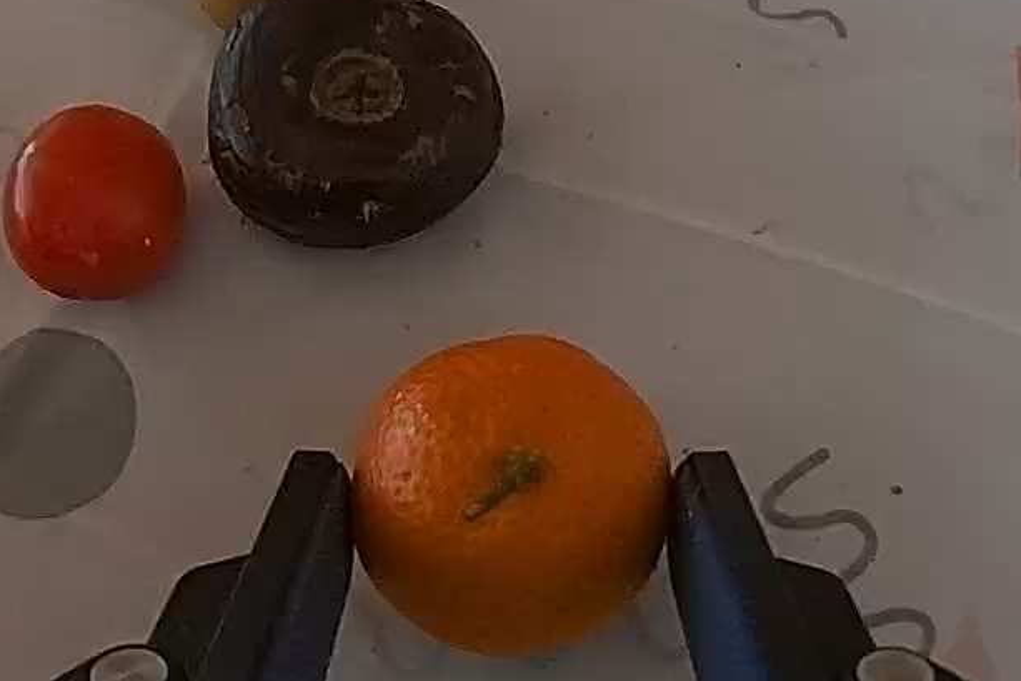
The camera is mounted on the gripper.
is the orange at pixel (507, 468) thinner than 2 cm across
no
So how far is the dark round fruit at pixel (348, 100) from the orange at pixel (507, 468) in centimetres? Leave out the unit.
6.0
Which has more distance from the camera: the orange at pixel (507, 468) or the dark round fruit at pixel (348, 100)?
dark round fruit
